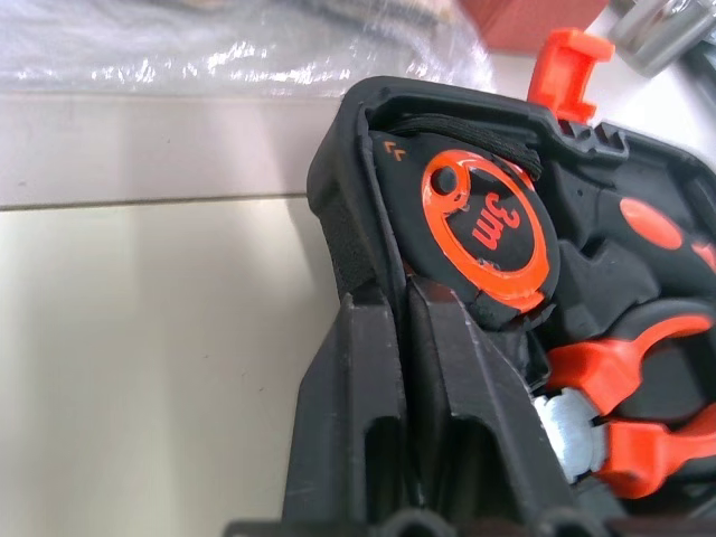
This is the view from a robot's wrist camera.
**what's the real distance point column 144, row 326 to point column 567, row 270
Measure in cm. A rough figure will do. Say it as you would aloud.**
Twelve centimetres.

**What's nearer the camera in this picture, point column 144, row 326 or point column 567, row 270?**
Point column 144, row 326.

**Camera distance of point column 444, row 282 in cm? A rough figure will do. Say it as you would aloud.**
Eleven centimetres.

